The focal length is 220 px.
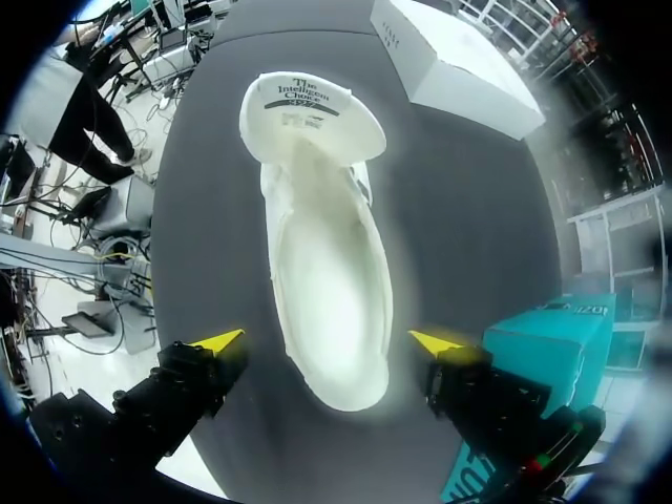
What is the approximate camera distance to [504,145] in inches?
11.29

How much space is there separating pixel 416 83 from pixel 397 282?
11.37 inches

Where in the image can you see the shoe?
[320,273]

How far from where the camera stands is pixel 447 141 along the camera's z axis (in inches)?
10.48

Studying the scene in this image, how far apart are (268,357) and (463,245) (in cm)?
26.6

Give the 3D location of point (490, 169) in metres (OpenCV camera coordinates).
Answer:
(0.263, -0.136, 0.271)

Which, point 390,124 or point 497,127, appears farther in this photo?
point 497,127

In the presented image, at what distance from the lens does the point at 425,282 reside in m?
0.234

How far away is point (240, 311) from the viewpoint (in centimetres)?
21.1

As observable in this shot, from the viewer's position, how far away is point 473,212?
25.4cm

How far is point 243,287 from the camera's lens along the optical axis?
0.214 meters

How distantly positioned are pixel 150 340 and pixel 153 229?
85.1 centimetres

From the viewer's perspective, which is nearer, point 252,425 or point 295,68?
point 252,425

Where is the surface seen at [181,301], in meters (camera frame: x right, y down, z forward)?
(-0.166, 0.055, 0.205)

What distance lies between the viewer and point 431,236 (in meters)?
0.241

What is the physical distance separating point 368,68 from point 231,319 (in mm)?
421

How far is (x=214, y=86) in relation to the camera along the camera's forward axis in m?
0.245

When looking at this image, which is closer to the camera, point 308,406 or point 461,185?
point 308,406
